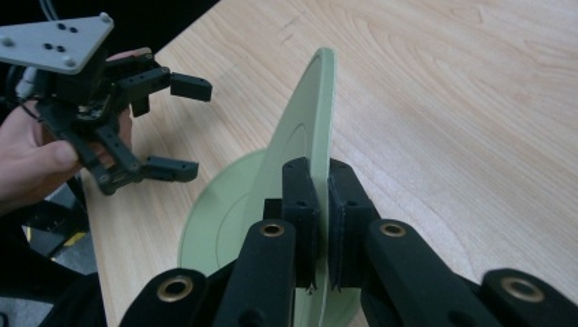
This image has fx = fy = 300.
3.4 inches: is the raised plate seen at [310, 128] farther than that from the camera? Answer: Yep.
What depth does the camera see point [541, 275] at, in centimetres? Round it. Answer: 16 centimetres.
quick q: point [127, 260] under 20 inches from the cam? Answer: Yep.
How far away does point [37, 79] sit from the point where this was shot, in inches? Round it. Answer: 8 inches.
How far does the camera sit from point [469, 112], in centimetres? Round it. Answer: 22 centimetres.
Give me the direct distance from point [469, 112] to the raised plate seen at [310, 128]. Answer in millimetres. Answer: 153 millimetres.
